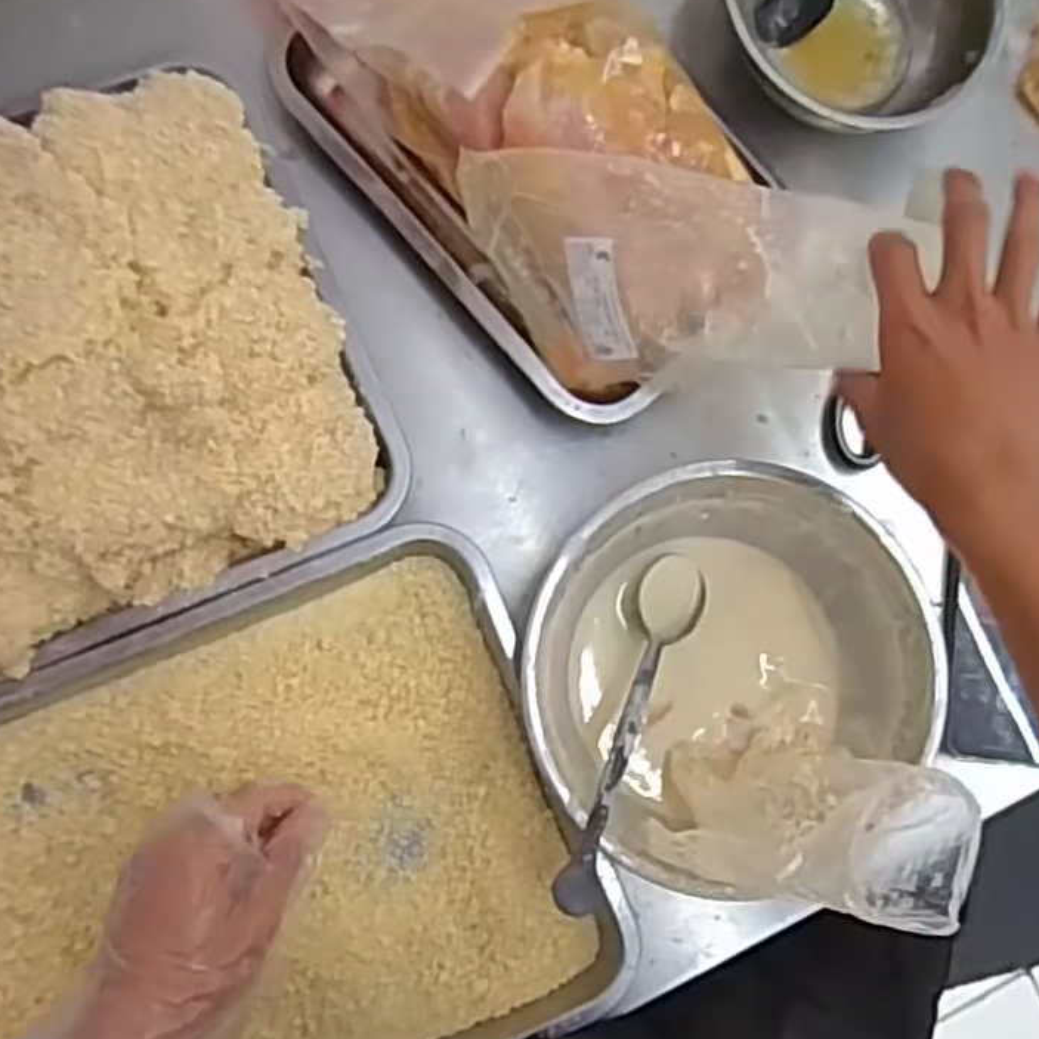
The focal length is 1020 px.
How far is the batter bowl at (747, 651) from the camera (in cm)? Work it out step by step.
Opposite edges: (733, 463), (733, 901)
True span ≈ 25.6 cm
Span in pixels = 901 − 463 = 438 px
Distance from the camera = focal length × true span ÷ span in pixels = 1020 × 25.6 ÷ 438 = 59.6 cm
